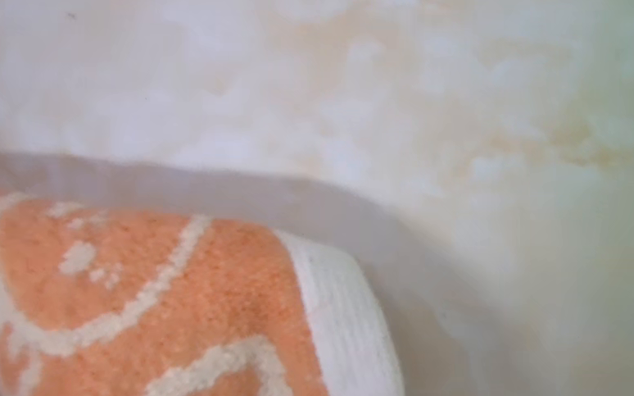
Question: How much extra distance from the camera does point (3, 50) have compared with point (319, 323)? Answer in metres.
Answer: ~0.064 metres

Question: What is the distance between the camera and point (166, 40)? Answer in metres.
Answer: ~0.147 metres

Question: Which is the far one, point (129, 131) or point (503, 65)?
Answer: Point (129, 131)

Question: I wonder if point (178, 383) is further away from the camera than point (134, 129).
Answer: Nope

